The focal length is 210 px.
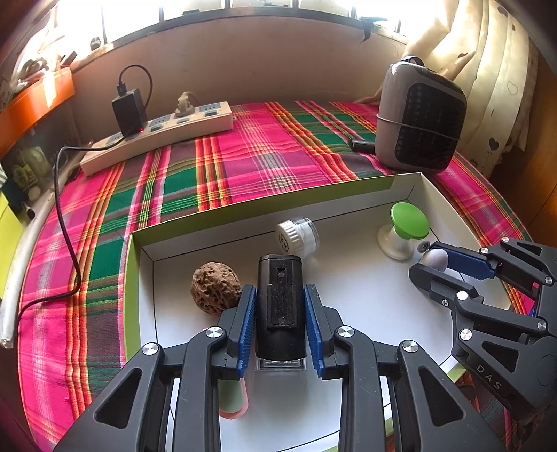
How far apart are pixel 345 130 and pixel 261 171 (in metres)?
0.173

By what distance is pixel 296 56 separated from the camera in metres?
0.337

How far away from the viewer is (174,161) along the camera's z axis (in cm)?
22.6

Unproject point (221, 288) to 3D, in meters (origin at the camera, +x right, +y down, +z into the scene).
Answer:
(-0.029, 0.026, 0.104)

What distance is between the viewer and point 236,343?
0.072 meters

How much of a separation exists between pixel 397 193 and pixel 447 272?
0.279ft

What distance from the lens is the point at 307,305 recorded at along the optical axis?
0.100m

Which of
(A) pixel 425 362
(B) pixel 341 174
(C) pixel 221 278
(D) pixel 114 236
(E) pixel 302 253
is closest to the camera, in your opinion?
(A) pixel 425 362

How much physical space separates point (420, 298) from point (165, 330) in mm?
174

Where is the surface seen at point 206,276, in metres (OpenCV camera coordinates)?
(-0.037, 0.021, 0.106)

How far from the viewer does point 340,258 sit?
0.146 m

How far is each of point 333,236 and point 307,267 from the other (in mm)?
35

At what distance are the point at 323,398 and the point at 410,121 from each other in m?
0.247

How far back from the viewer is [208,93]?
14.23 inches

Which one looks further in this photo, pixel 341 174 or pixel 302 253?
pixel 341 174

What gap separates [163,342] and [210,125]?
0.266 metres

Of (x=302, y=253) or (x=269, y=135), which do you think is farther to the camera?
(x=269, y=135)

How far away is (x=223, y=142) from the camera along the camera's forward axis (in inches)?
9.80

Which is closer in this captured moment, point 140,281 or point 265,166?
point 140,281

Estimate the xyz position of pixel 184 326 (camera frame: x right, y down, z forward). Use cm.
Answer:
(-5.7, 5.5, 11.4)

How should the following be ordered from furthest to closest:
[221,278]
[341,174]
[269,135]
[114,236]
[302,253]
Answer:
[269,135] > [341,174] > [114,236] > [302,253] > [221,278]

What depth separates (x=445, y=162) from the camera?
196mm

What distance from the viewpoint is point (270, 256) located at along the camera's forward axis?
12.3 cm
